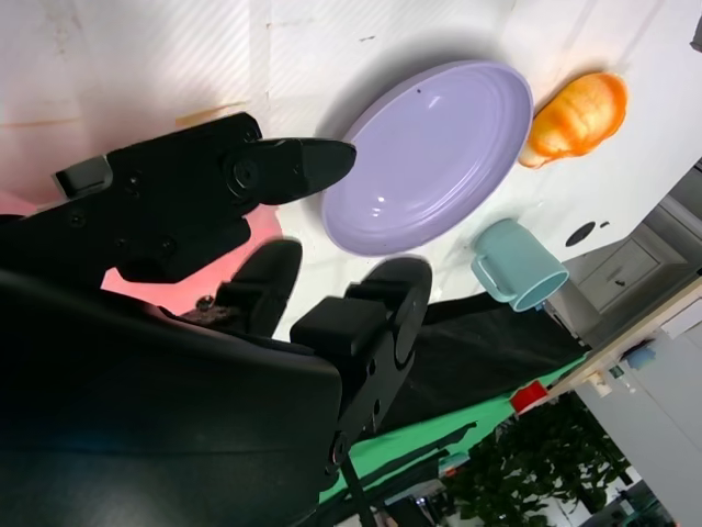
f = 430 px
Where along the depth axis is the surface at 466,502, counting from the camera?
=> 4.26 meters
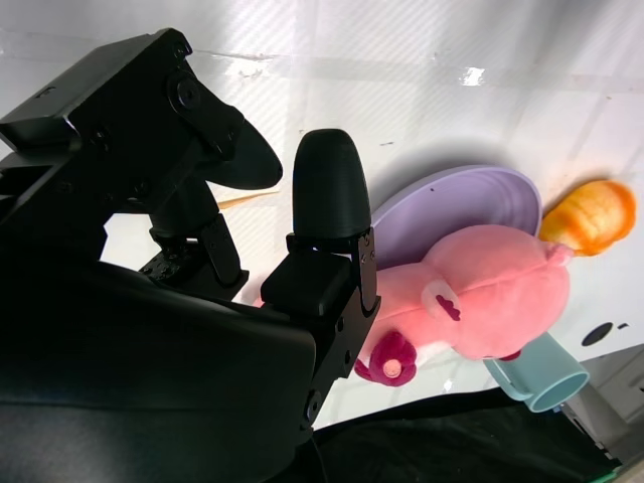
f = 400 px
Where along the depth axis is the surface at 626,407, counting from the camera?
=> 1.63 meters
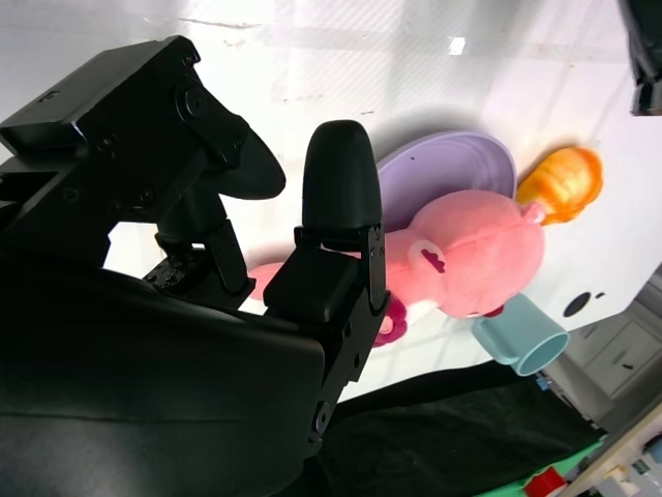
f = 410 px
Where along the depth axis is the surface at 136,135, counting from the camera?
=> 0.08 meters
